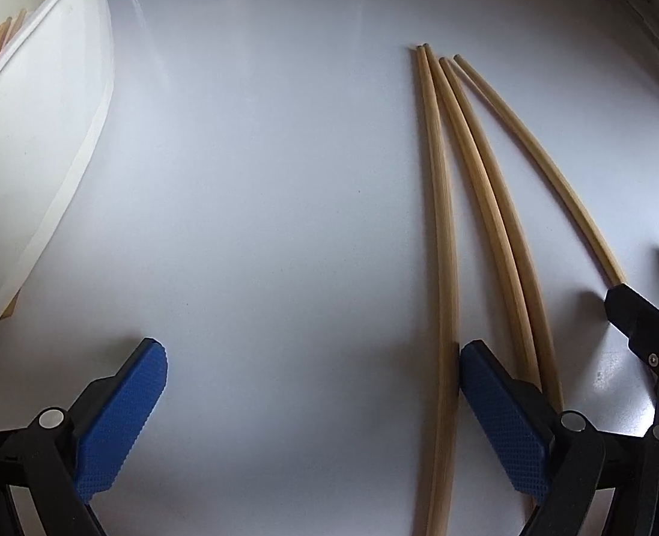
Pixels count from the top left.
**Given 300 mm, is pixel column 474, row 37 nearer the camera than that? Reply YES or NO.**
YES

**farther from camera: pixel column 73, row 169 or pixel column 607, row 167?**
pixel column 607, row 167

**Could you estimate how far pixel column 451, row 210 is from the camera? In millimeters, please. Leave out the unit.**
135

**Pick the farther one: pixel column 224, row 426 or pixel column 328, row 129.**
pixel column 328, row 129

